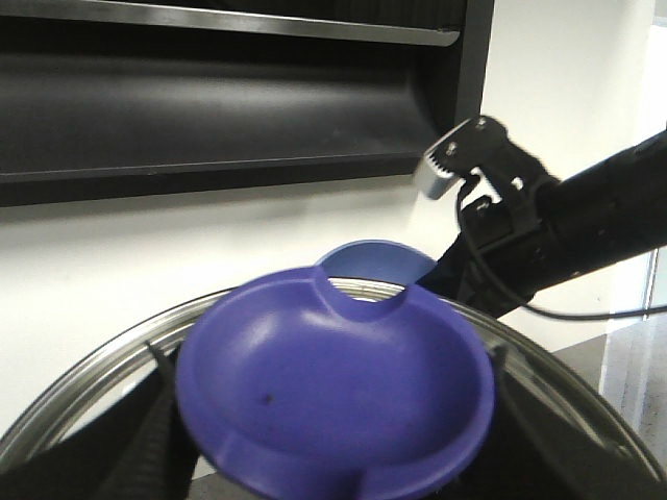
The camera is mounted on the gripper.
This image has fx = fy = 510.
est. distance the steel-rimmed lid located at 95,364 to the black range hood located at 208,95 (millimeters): 295
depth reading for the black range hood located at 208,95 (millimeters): 406
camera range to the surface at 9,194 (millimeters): 324
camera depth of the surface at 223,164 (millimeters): 389
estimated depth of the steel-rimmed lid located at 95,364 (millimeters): 151
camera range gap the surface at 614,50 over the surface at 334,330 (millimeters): 585
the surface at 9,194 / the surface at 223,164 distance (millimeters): 138
